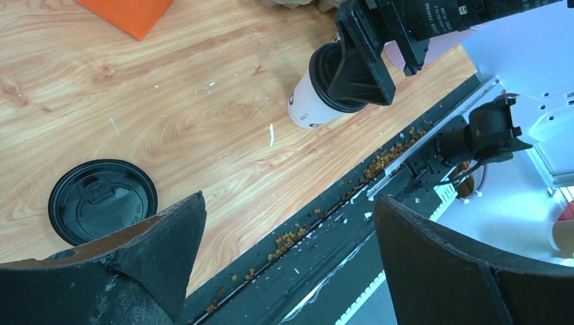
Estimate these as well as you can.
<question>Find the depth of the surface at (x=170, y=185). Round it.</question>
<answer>35 centimeters.</answer>
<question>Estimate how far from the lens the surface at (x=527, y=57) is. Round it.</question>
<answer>65 centimeters.</answer>
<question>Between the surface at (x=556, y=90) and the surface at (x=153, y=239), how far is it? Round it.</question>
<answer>51 centimeters.</answer>
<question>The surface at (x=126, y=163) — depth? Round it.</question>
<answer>30 centimeters.</answer>
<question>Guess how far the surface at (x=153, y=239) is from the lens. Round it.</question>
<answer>9 centimeters.</answer>
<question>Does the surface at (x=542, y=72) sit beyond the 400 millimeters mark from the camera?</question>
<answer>Yep.</answer>
